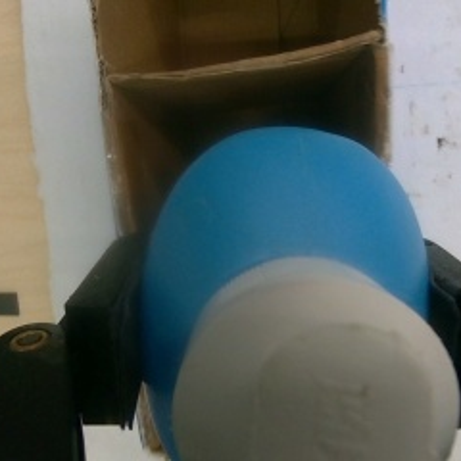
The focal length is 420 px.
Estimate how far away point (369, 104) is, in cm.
14.9
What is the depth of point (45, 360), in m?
0.064
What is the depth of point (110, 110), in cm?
14.8
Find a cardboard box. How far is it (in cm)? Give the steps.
Position in the image: (221, 68)
Edge pixels: (105, 116), (384, 91)
Size in the image = sqrt((384 - 105)^2 + (116 - 91)^2) = 280 px
Real size: about 9.7 cm
Distance from the camera = focal length * real size / size in the image = 420 * 9.7 / 280 = 14.5 cm
